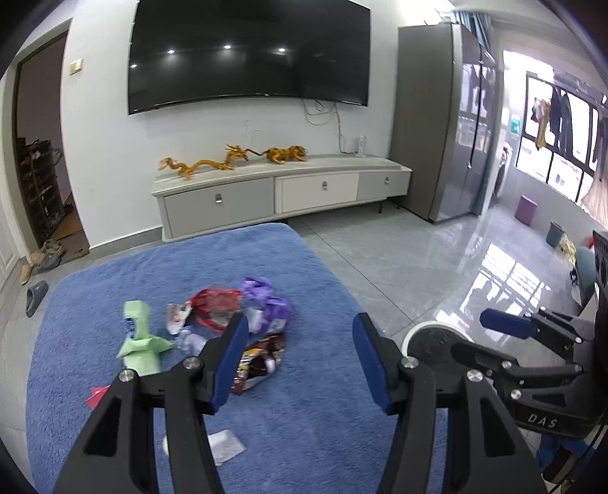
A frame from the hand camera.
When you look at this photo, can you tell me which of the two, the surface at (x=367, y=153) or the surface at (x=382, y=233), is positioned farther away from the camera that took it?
surface at (x=367, y=153)
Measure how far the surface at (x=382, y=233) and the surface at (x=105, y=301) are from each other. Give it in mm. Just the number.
1524
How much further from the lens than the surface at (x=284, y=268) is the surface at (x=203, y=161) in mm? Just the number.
717
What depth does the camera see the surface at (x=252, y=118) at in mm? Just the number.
1197
